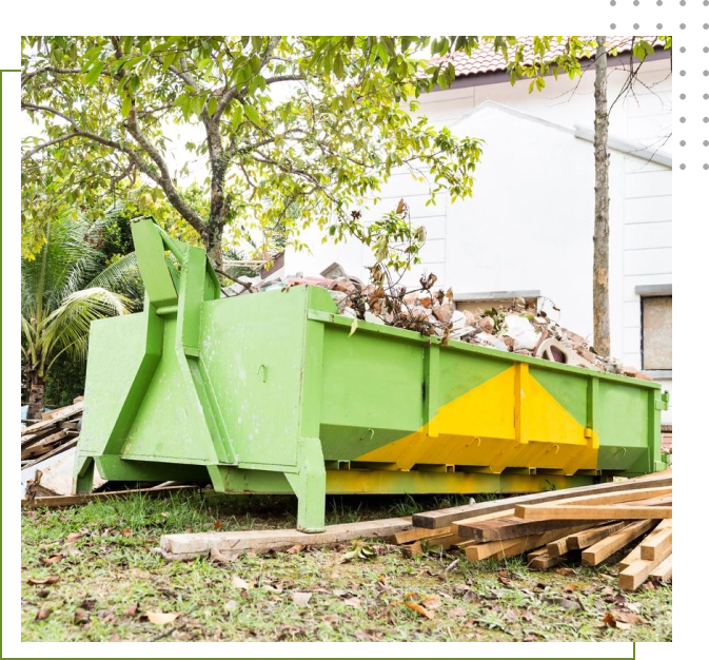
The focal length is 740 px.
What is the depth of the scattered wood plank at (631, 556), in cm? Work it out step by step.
Opposite edges: (619, 569), (640, 550)
Physical span ≈ 15.8 cm
Span in the image = √((640 − 619)² + (569 − 550)²) = 28 px
Depth = focal length × physical span / span in the image = 740 × 15.8 / 28 = 417.6 cm
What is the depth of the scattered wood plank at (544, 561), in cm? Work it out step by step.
Opposite edges: (528, 567), (564, 556)
Physical span ≈ 21.1 cm
Span in the image = √((564 − 528)² + (567 − 556)²) = 38 px
Depth = focal length × physical span / span in the image = 740 × 21.1 / 38 = 410.9 cm
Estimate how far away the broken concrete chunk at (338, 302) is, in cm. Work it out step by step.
Opposite edges: (331, 289), (342, 314)
Physical span ≈ 17.4 cm
Span in the image = √((342 − 331)² + (314 − 289)²) = 27 px
Depth = focal length × physical span / span in the image = 740 × 17.4 / 27 = 476.9 cm
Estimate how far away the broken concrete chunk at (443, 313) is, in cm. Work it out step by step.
Opposite edges: (444, 303), (444, 324)
Physical span ≈ 15.4 cm
Span in the image = 324 − 303 = 21 px
Depth = focal length × physical span / span in the image = 740 × 15.4 / 21 = 542.7 cm
